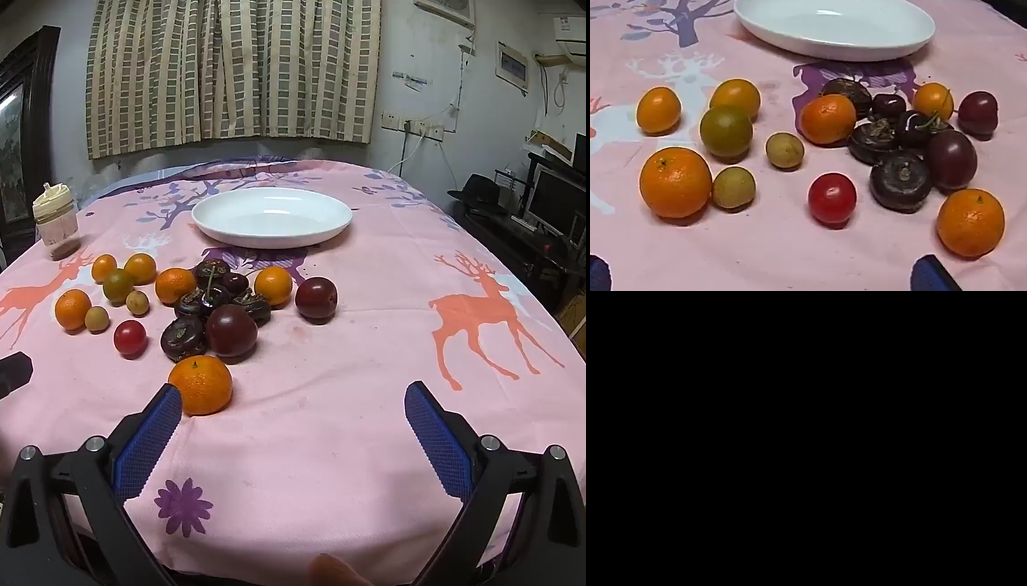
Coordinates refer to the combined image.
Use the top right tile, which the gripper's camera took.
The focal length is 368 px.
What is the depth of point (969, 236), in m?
0.183
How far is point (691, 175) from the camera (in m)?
0.212
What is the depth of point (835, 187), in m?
0.213
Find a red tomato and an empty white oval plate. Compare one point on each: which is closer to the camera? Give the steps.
Red tomato: pixel (831, 199), depth: about 21.0 cm
Empty white oval plate: pixel (833, 20), depth: about 46.5 cm
Comparison: 21.0 < 46.5
Closer to the camera: red tomato
